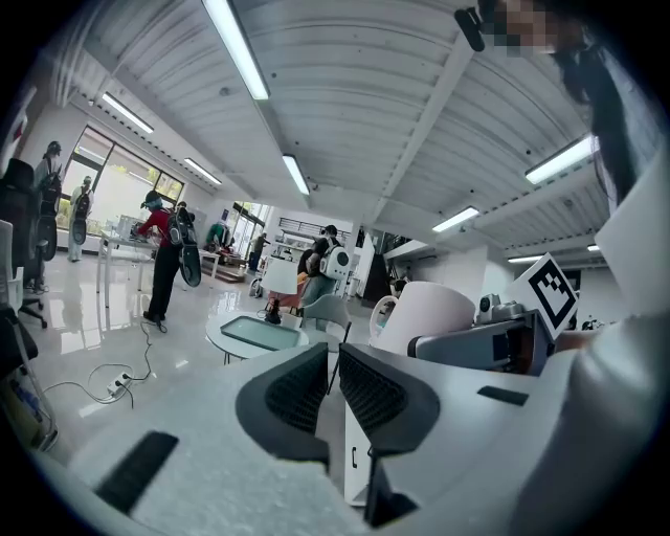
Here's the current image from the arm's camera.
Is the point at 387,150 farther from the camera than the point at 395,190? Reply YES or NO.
NO.
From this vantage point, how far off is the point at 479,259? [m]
3.56
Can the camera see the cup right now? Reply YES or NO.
YES.
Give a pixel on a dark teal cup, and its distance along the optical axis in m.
Dark teal cup not found.
